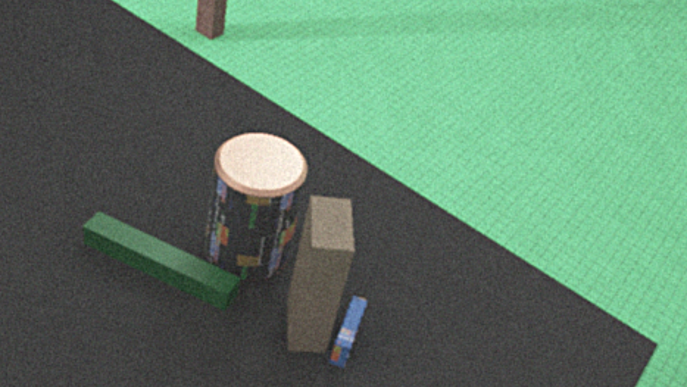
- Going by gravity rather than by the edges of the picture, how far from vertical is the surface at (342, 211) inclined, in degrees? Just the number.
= 90
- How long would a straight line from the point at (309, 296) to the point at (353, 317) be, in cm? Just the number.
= 6.4
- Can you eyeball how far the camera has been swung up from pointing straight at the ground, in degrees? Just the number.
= 47
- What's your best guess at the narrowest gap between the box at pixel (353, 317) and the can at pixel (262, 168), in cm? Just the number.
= 7.1
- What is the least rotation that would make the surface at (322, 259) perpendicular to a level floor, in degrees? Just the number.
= 0
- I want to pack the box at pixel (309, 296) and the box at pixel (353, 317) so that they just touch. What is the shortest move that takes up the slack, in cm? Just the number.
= 0.6
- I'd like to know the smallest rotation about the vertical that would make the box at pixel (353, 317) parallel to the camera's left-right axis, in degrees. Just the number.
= 73
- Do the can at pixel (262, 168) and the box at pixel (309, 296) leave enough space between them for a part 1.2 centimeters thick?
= yes
